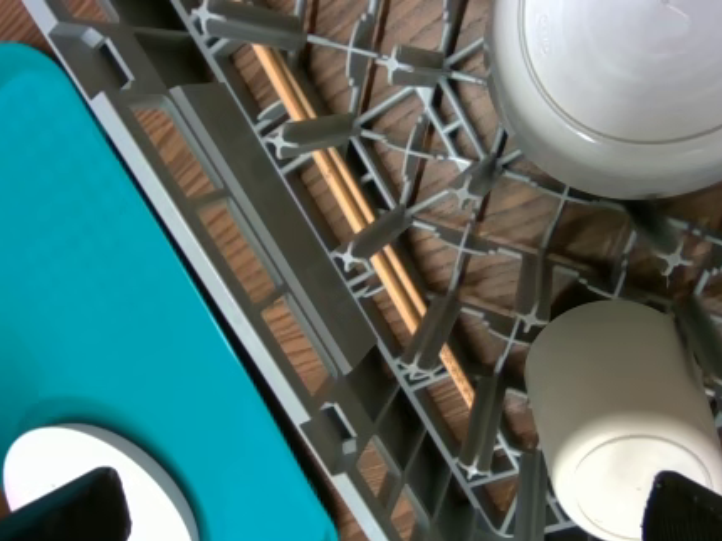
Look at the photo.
How far in front of the end effector tip, along its axis, is the white cup at x=613, y=378? Give it in cm. Just the number. -> 9.4
Relative to my fingertips, how far to the side is the white cup at x=613, y=378? Give it in cm. -> 8.2 to the right
